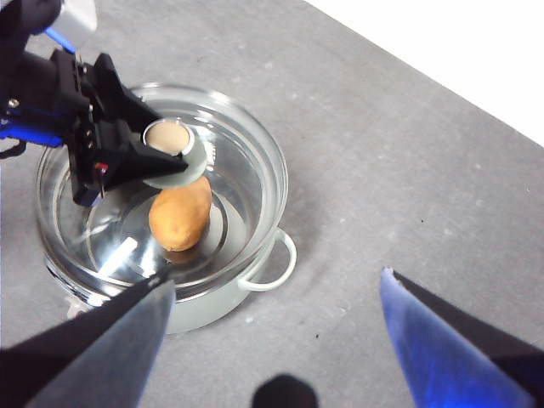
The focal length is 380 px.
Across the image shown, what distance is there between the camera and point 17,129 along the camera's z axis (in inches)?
11.73

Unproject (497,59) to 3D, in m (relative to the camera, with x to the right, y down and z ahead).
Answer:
(0.353, -0.232, 0.620)

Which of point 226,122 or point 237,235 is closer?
point 226,122

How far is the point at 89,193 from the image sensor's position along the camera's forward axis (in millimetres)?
318

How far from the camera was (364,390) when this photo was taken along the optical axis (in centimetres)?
45.1

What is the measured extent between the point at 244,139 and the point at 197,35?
376 mm

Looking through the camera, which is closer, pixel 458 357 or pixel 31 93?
pixel 458 357

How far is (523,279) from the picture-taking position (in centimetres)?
54.7

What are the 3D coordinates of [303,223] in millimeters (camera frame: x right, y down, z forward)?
(36, 29, 545)

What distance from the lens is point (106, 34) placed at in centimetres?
66.8

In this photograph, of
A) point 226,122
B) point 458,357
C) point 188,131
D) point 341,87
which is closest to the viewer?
point 458,357

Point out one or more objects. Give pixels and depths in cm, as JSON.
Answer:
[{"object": "orange-brown potato", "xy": [179, 212], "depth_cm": 41.2}, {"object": "lid", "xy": [242, 161], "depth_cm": 43.6}, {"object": "pot", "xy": [200, 309], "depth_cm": 37.5}]

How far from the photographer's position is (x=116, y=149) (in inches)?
12.01

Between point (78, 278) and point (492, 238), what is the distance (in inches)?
21.53

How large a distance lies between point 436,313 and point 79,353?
3.22 inches

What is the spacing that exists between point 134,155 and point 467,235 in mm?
479

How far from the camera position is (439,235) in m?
0.56

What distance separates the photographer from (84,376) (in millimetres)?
78
